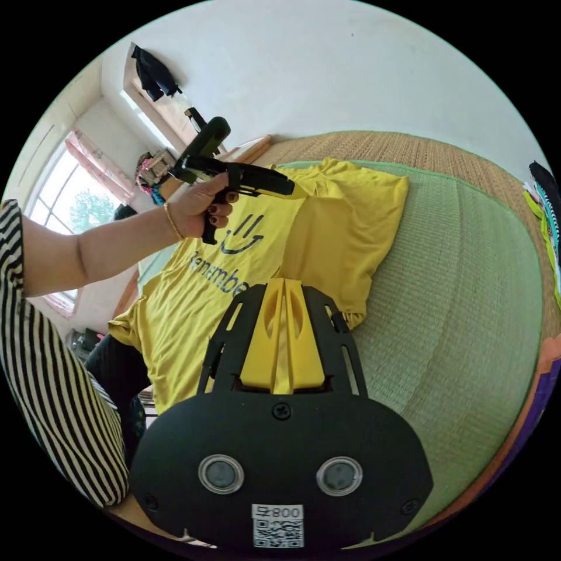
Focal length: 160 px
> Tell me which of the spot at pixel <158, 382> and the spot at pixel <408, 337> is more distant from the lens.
spot at pixel <158, 382>
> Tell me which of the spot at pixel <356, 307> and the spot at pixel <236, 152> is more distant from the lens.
spot at pixel <236, 152>
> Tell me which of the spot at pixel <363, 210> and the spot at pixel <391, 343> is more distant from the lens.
spot at pixel <363, 210>
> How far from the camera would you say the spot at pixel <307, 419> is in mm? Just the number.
42
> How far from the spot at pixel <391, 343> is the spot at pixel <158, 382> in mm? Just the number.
437
